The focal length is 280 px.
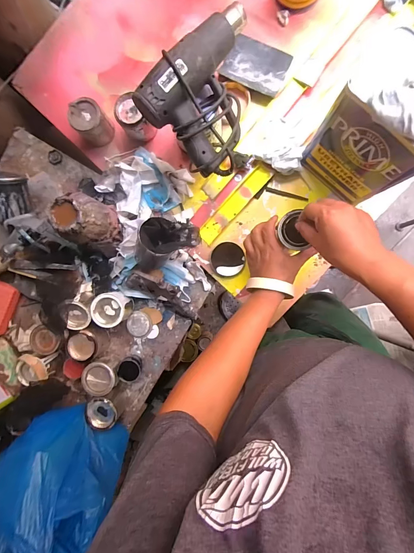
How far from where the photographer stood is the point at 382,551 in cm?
17.1

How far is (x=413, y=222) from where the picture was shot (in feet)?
4.074

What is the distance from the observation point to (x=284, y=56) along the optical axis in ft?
1.952

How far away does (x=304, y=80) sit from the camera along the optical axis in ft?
1.936

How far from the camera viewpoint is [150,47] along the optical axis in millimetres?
625

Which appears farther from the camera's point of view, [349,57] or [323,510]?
[349,57]

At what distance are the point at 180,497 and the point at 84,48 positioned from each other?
844mm

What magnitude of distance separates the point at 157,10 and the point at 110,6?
0.108 metres

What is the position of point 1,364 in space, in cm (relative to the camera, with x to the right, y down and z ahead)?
(-45.6, 19.6, 61.1)

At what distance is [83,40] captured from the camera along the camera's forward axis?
623 millimetres

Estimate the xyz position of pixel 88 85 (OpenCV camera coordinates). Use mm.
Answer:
(-269, -436, 630)

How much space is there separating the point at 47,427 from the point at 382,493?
1.810ft

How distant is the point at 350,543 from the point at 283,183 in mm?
583

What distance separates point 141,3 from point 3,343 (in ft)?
2.746

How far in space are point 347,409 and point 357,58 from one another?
69.7 cm

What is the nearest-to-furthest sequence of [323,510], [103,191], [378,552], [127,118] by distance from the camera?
1. [378,552]
2. [323,510]
3. [127,118]
4. [103,191]

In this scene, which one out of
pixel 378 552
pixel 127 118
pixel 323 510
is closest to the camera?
pixel 378 552

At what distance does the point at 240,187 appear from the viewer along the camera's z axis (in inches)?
24.30

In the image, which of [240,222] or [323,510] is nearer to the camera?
[323,510]

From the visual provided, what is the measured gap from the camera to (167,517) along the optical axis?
0.222 m

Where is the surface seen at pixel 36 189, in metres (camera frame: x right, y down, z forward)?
(-0.389, -0.197, 0.629)

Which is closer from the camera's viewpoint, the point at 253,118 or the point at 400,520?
the point at 400,520

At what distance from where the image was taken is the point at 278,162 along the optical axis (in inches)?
22.41
